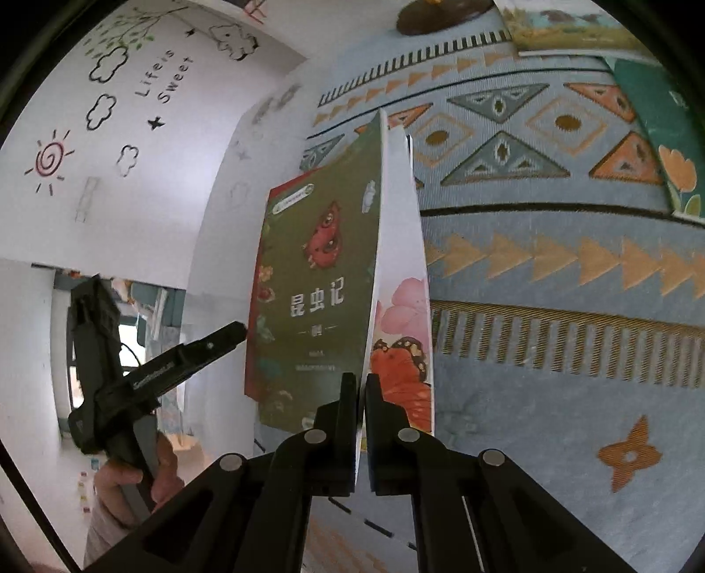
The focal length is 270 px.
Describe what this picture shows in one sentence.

A black gripper is at a book standing partly open on a patterned cloth, while a hand holds another black device on the left near a white wall with doodles.

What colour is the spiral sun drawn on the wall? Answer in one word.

Red

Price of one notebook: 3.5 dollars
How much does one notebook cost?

One notebook costs 3.5 dollars.

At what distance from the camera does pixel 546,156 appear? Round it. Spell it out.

Eleven centimetres

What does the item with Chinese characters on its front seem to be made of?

It seems to be made of paper, with a printed cover.

